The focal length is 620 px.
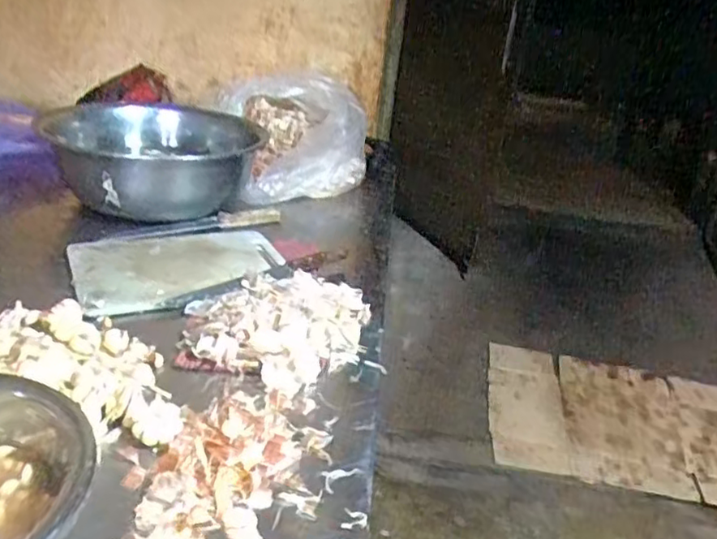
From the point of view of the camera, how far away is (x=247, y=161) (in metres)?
1.223

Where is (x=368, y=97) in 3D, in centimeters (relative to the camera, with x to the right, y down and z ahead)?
(2.7, -46.5, 166.8)

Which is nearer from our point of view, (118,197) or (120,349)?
(120,349)

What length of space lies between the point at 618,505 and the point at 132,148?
61.90 inches

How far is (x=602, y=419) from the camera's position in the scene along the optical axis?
1992 mm

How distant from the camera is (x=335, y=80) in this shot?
1594mm

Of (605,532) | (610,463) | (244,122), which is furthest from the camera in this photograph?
(610,463)

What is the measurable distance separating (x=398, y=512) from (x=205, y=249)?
89.4cm

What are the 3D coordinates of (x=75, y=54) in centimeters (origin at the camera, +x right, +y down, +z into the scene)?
(-76.2, -57.9, 166.0)

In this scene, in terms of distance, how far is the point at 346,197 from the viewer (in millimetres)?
1484

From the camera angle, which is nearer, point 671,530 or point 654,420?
point 671,530

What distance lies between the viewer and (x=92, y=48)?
5.360 ft

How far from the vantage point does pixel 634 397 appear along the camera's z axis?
83.53 inches

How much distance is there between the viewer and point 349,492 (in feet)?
2.095

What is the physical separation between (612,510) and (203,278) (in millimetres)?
1347

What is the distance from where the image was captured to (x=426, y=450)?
1.837 meters

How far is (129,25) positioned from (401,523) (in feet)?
4.698

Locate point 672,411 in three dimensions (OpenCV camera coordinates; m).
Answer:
(1.062, 0.478, 2.079)

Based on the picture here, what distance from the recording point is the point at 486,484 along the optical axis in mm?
1769

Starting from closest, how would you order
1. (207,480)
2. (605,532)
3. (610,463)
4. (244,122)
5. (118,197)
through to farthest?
(207,480)
(118,197)
(244,122)
(605,532)
(610,463)

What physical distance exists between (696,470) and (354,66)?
5.082ft

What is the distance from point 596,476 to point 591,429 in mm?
175

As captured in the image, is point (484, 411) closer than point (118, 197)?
No
